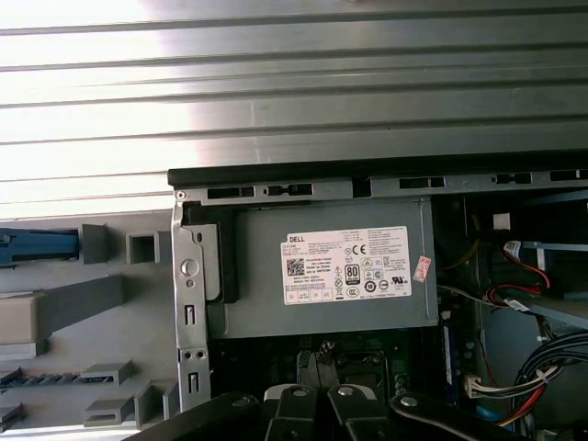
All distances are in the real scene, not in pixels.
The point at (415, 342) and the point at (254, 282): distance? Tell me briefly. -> I'd say 215 millimeters.
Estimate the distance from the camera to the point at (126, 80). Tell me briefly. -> Its depth is about 376 millimeters.
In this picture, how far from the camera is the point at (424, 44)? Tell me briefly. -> The depth is 383 millimeters.
